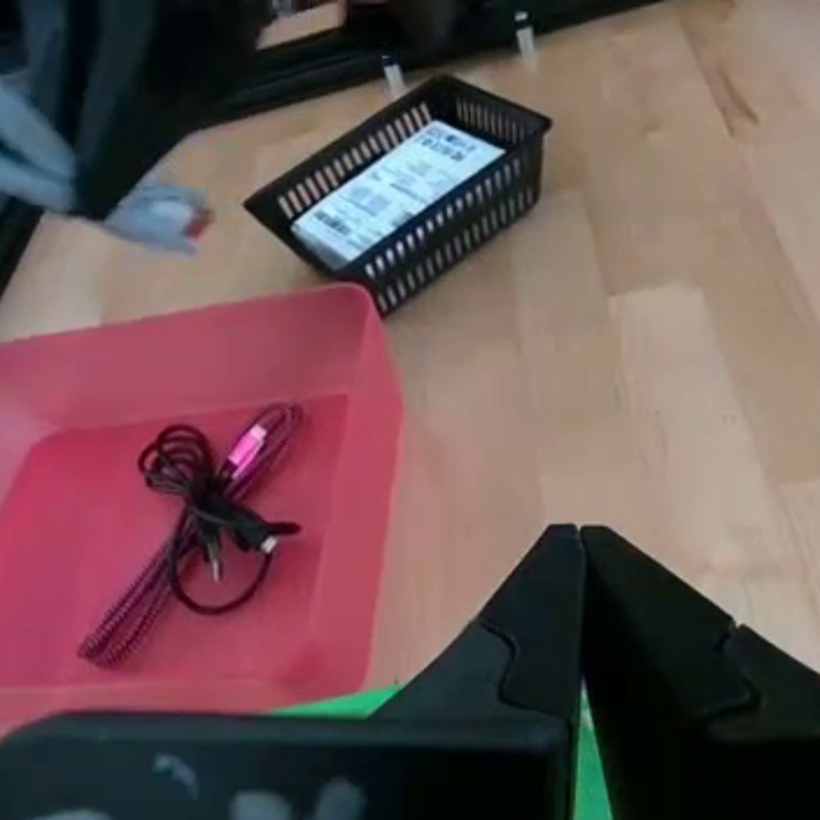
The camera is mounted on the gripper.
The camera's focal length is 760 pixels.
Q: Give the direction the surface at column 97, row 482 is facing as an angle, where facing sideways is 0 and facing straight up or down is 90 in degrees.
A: Approximately 89 deg
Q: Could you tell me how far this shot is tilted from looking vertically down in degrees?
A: Approximately 43 deg
